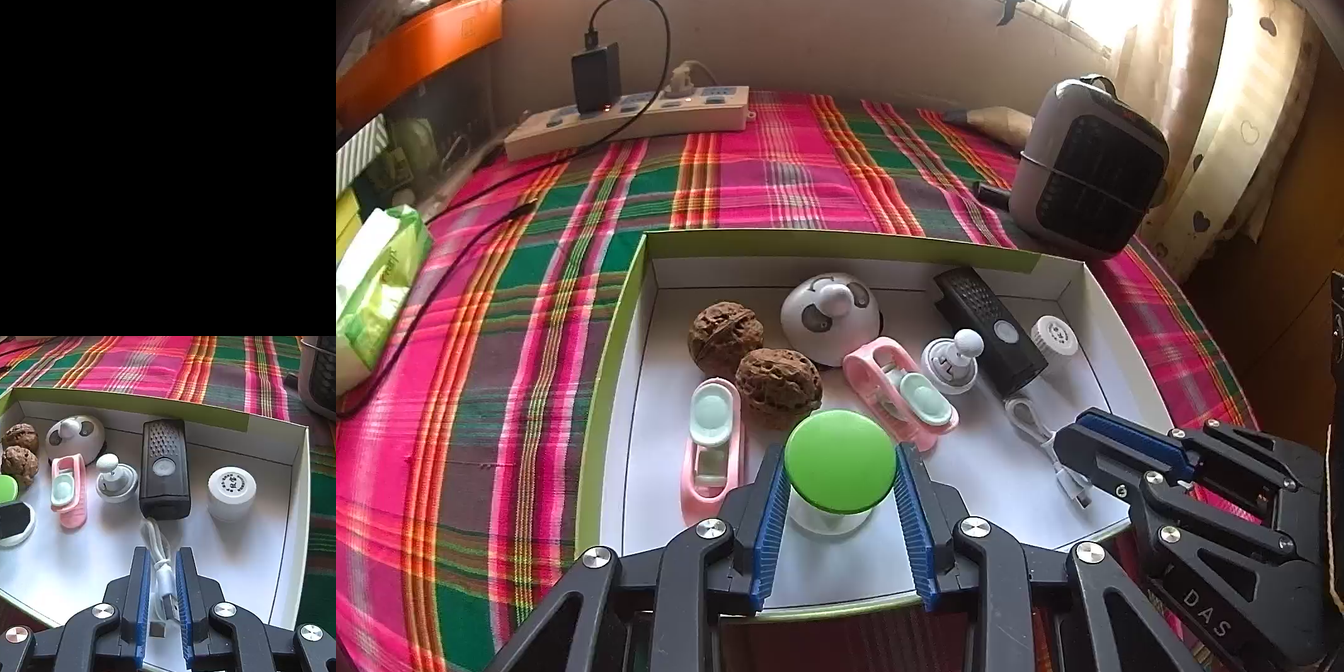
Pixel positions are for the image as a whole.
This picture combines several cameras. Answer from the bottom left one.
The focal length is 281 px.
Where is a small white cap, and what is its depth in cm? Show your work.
Position in the image: (231, 492)
Opposite edges: (232, 466), (232, 521)
Size in the image = 521 - 466 = 55 px
Real size: about 3.1 cm
Distance from the camera = focal length * real size / size in the image = 281 * 3.1 / 55 = 15.8 cm
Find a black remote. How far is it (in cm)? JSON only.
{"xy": [164, 471], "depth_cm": 15.3}
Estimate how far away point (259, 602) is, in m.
0.124
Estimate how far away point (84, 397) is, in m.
0.199
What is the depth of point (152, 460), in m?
0.160
